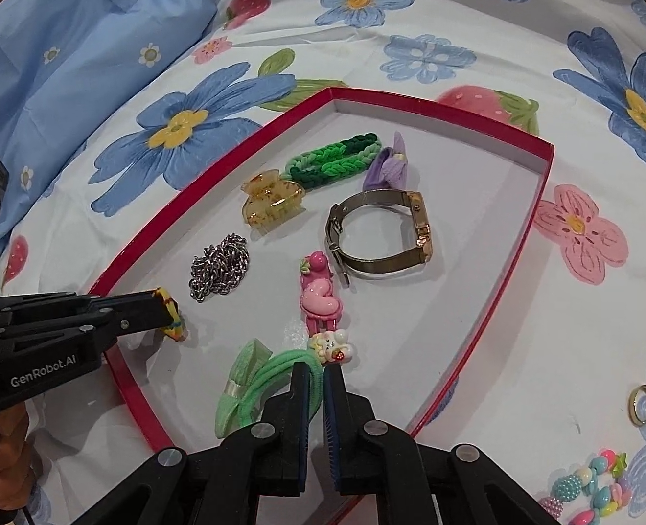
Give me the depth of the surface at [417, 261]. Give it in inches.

approx. 6 inches

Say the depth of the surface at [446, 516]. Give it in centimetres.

approx. 5 centimetres

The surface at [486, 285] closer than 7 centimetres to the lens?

no

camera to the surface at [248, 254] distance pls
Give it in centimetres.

approx. 19 centimetres

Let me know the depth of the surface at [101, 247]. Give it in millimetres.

approx. 220 millimetres

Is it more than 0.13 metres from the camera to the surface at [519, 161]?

yes

